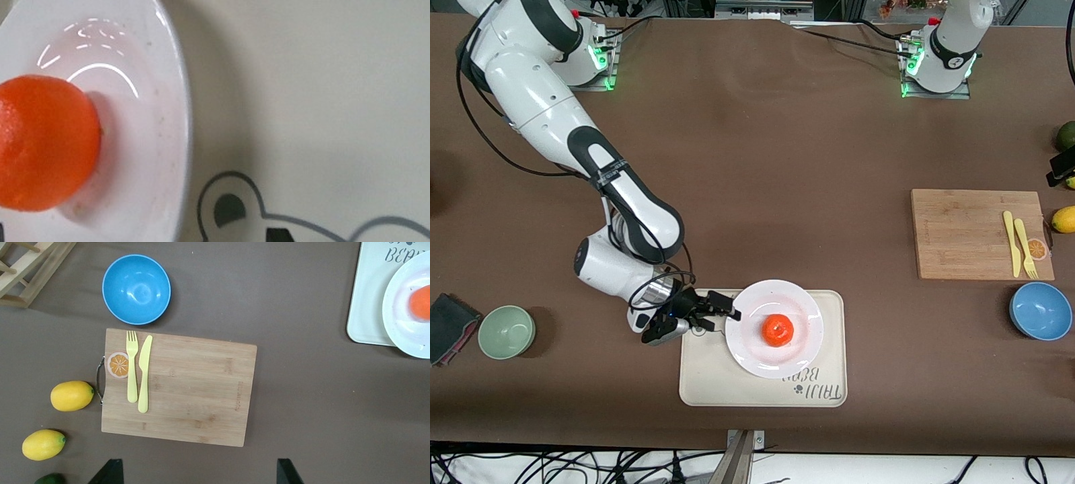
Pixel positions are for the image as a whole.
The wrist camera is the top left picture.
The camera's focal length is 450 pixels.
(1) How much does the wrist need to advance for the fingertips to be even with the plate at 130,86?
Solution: 0.084 meters in the pointing direction.
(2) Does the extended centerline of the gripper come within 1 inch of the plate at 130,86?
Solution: No
